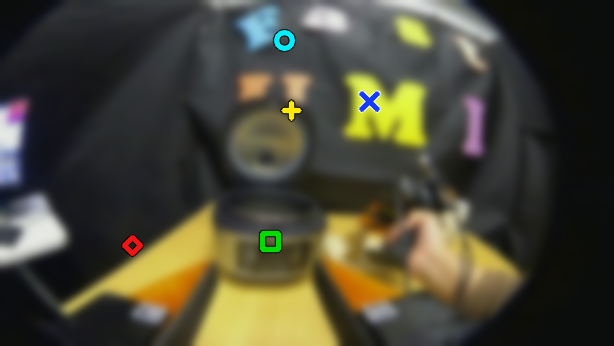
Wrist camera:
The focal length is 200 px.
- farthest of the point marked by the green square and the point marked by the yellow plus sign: The point marked by the yellow plus sign.
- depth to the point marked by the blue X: 691 millimeters.
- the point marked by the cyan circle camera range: 715 millimeters.
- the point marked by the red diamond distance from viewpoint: 560 millimeters.
